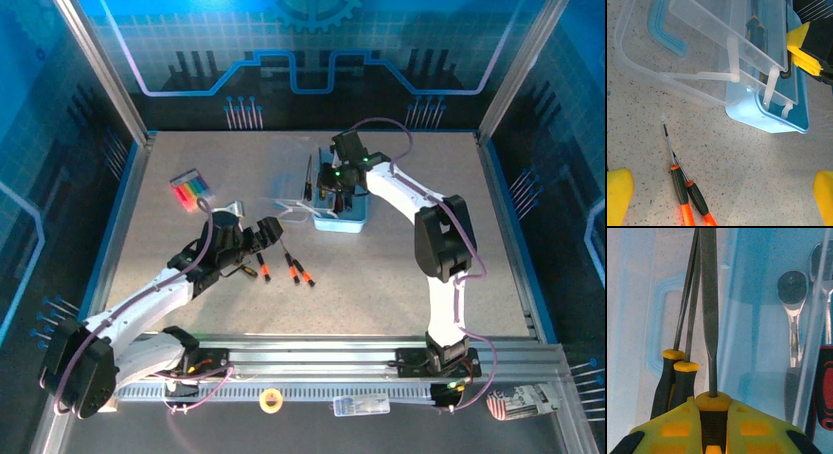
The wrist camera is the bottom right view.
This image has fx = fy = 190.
[request] Say the depth of the screwdriver near (709,322). (Unit: cm) Answer in a sentence.
[reply] It's roughly 8 cm from the lens.
[request] What's the distance to point (819,346) from the camera position, in cm? Answer in a sentence.
[reply] Its depth is about 15 cm.
[request] How much farther off is point (819,345) than point (724,436), in cm? Tell me briefly.
[reply] Just about 7 cm.
[request] How far does point (698,326) sit from the screwdriver near (709,322), in cm? Answer in a sentence.
[reply] It's about 14 cm.
[request] What's the camera depth reading for point (698,326), in cm? Tell me briefly.
[reply] Roughly 22 cm from the viewpoint.
[request] How far does the camera sit from point (666,385), in cm? Answer in a sentence.
[reply] That's 12 cm.
[request] Can you measure point (819,345) to point (665,361), in cm? Tell me briefly.
[reply] 12 cm
[request] Distance of point (724,436) relative to point (666,385), in cm? Tell me briefly.
[reply] 6 cm or so.
